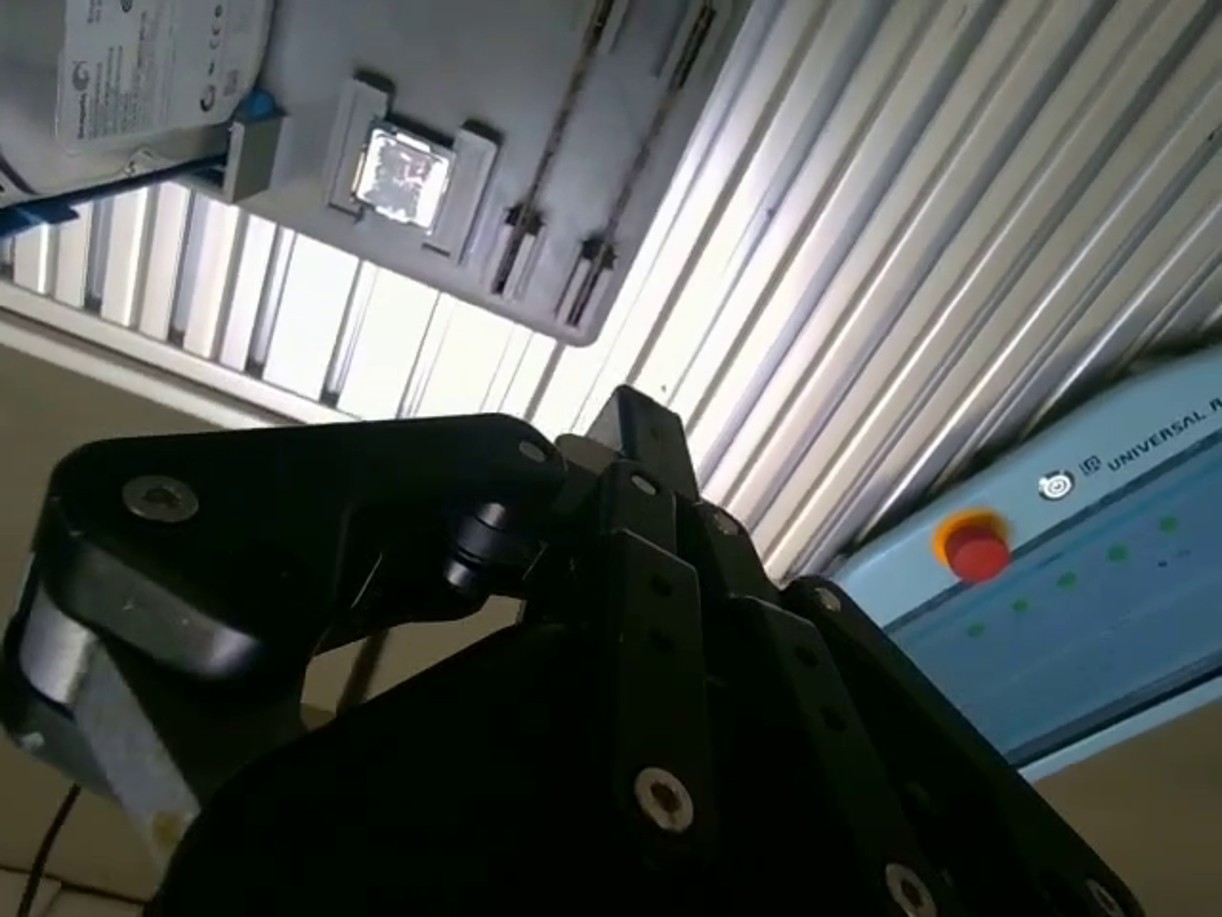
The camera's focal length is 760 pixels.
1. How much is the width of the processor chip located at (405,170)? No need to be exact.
approx. 0.04 meters
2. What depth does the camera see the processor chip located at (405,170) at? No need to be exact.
approx. 0.32 meters
